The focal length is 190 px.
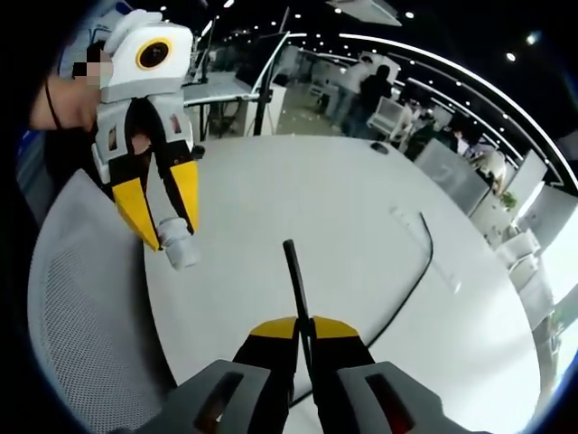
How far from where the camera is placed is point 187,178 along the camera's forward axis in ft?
0.364

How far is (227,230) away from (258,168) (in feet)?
0.706

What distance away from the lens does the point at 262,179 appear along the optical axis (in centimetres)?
44.1

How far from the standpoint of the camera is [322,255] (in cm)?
33.7

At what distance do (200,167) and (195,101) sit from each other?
0.216m

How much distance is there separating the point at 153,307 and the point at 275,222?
26.2cm

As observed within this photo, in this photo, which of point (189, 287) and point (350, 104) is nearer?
point (189, 287)

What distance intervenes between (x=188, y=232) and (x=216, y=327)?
0.171 meters

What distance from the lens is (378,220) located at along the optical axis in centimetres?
45.1

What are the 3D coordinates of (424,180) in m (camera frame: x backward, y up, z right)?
(-0.791, 0.224, 0.631)

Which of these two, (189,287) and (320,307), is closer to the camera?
(189,287)

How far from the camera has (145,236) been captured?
8.6 cm

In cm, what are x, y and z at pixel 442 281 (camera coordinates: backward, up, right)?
(-36.3, -14.1, 36.0)

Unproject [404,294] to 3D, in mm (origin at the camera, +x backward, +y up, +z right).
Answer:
(-317, -136, 208)

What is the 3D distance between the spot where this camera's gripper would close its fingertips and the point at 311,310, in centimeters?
15.1

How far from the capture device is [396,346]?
241 mm

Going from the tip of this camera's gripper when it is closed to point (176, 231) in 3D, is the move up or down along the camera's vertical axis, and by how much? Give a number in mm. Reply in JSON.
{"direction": "up", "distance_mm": 58}

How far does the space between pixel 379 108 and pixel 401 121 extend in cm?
37.9

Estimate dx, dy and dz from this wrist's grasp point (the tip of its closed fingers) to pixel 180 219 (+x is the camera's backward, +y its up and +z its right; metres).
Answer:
(0.022, 0.065, -0.078)

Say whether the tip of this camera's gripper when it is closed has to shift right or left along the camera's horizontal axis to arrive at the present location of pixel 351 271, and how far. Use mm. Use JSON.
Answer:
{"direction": "right", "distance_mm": 92}

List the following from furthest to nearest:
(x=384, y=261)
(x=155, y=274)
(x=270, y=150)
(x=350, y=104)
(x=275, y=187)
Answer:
1. (x=350, y=104)
2. (x=270, y=150)
3. (x=275, y=187)
4. (x=384, y=261)
5. (x=155, y=274)

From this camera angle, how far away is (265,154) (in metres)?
0.530

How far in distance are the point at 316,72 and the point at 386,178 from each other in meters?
4.699

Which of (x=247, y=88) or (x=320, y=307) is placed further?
(x=247, y=88)

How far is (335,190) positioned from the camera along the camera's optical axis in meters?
0.486

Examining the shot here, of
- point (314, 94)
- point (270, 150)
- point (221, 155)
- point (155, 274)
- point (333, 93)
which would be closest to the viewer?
point (155, 274)

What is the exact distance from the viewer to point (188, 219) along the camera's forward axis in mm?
110
